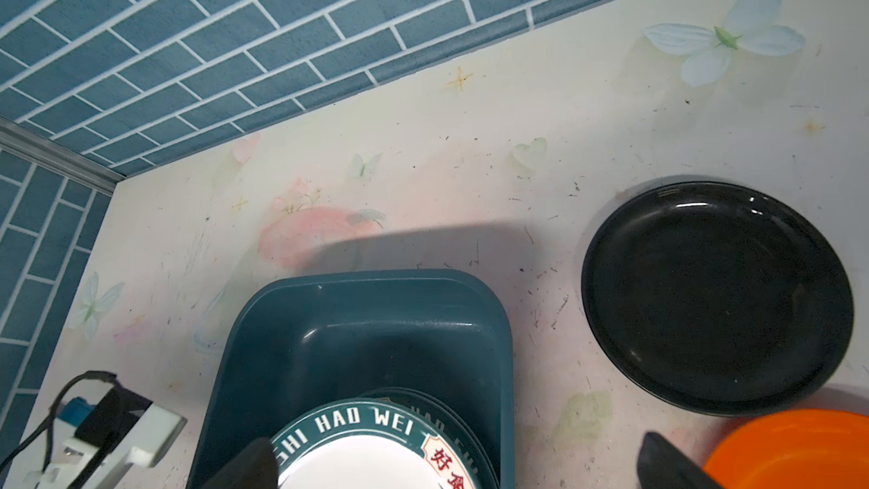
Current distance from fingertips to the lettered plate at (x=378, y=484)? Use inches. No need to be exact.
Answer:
Approx. 8 in
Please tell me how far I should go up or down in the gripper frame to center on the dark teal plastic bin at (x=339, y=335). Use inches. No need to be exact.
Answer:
Down by 6 in
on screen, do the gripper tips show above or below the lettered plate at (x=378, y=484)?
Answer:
Above
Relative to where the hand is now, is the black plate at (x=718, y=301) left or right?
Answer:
Right
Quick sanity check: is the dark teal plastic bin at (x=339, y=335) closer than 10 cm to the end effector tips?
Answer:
No
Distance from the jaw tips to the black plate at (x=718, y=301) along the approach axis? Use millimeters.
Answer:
Approx. 148 mm
